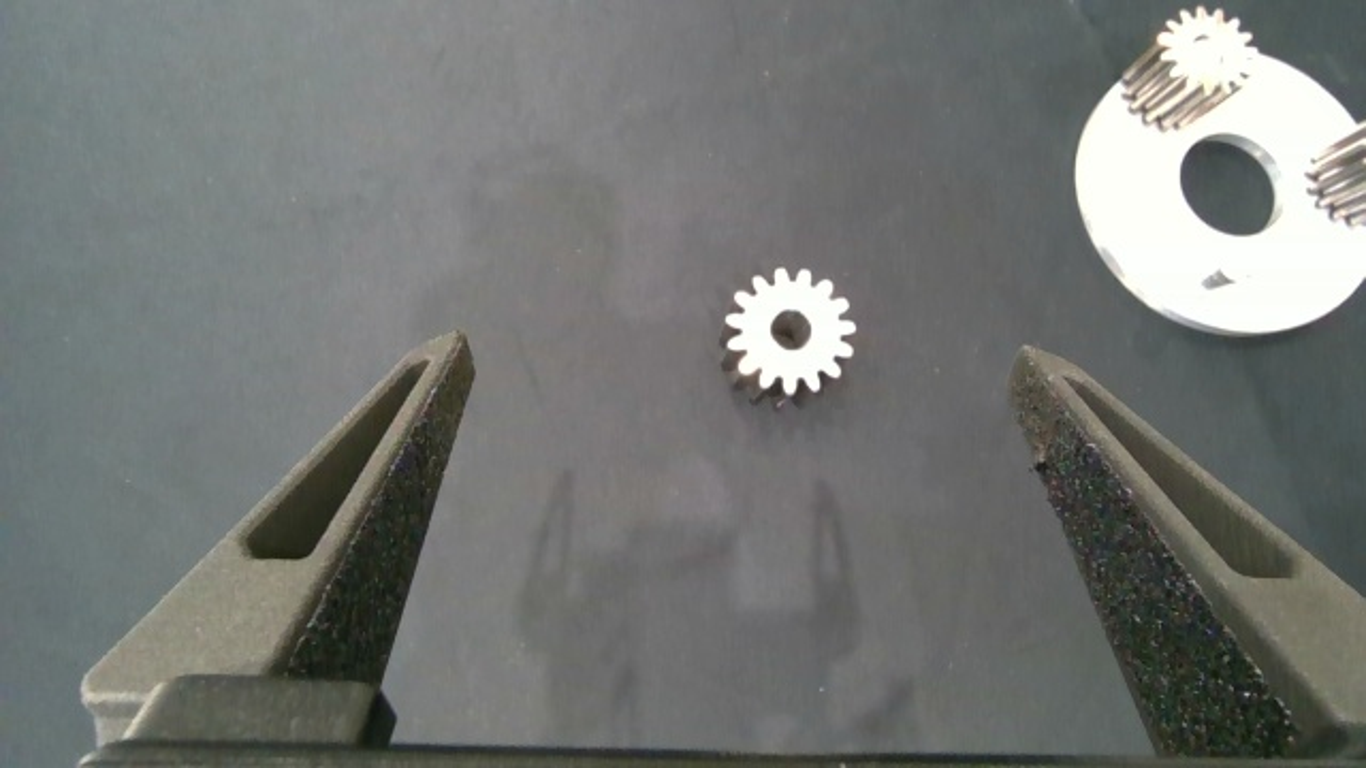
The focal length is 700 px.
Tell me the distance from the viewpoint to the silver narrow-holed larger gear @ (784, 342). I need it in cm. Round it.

Roughly 29 cm.

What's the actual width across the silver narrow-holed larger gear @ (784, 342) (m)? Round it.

I'd say 0.05 m.

